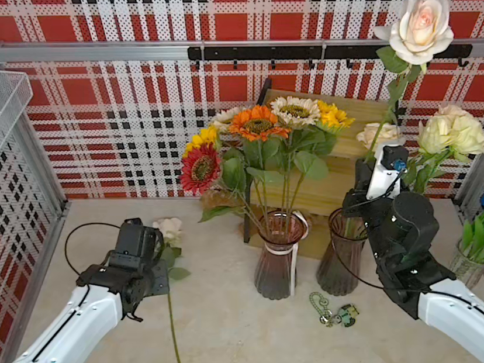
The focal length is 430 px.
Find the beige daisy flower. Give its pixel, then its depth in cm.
(300, 114), 75.0 cm
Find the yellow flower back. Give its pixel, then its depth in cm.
(209, 133), 75.4 cm
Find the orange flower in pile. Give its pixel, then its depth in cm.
(256, 125), 75.2 cm
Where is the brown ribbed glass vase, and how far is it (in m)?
(336, 275), 0.985 m
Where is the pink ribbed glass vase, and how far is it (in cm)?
(282, 231), 94.2 cm
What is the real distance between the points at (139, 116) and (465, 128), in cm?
74.1
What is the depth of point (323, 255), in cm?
101.1
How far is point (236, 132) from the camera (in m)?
0.746
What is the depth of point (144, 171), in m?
1.234
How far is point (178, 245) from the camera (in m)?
1.132
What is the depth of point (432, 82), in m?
1.004
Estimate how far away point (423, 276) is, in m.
0.609
